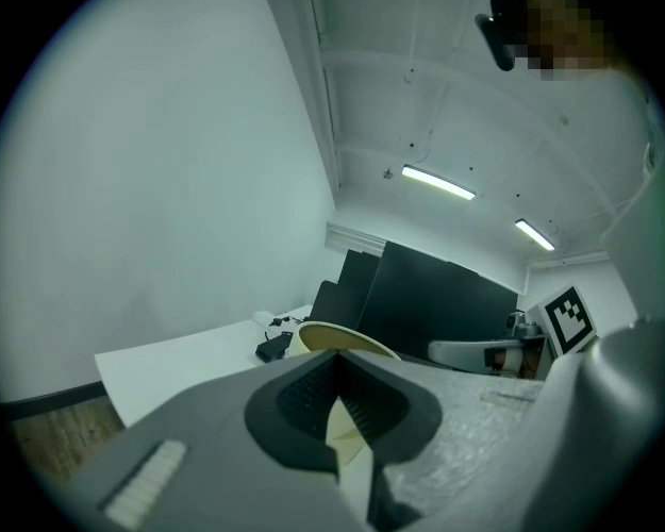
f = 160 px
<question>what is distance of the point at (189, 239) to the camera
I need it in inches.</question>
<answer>29.2</answer>
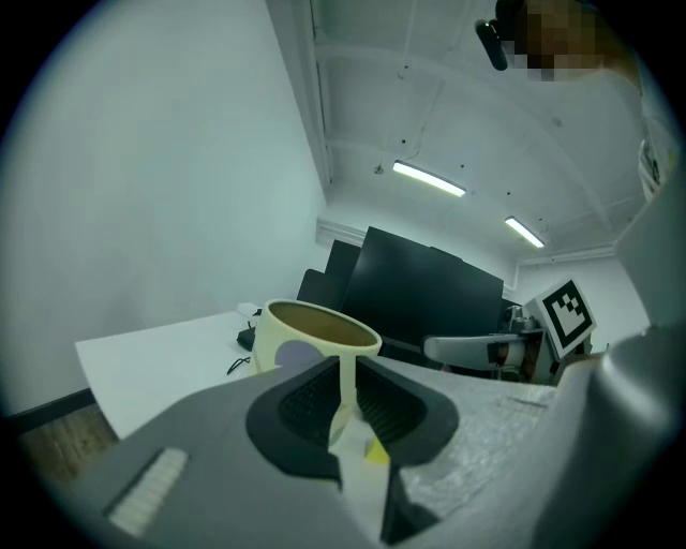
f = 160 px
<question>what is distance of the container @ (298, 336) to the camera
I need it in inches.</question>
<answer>5.7</answer>
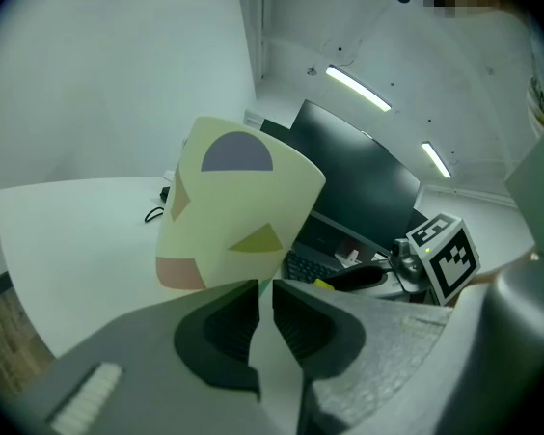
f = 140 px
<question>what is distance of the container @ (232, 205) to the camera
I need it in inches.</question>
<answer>4.1</answer>
